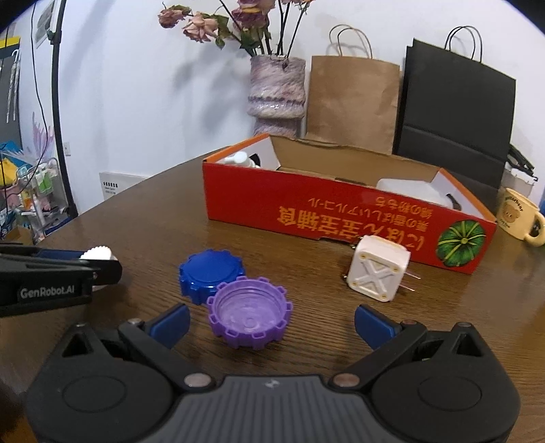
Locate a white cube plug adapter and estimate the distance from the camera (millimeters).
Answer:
(376, 272), 184 millimeters

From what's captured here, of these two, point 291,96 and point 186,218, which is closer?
point 186,218

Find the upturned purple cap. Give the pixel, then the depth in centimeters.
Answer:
(250, 312), 15.4 centimeters

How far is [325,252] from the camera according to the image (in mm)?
247

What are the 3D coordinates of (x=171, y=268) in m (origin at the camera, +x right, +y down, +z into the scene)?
(-0.091, 0.020, 0.214)

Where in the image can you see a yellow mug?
(517,216)

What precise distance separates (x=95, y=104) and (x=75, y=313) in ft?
3.684

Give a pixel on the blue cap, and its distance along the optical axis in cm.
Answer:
(211, 272), 18.6 cm

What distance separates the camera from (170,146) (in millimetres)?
767

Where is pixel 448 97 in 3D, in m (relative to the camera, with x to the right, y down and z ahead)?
(0.341, -0.289, 0.341)

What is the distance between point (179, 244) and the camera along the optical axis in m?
0.245

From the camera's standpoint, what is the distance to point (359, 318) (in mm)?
127

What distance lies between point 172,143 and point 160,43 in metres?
0.375

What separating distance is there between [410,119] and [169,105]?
0.709 metres

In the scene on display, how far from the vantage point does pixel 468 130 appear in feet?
1.152

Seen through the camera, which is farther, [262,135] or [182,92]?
[182,92]

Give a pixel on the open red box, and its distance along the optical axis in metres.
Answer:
[340,218], 0.239 metres

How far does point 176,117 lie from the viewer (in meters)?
0.703

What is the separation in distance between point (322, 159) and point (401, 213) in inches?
9.77

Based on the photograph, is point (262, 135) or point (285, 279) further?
point (262, 135)

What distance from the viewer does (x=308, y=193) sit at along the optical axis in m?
0.234

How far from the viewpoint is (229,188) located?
25.7 cm
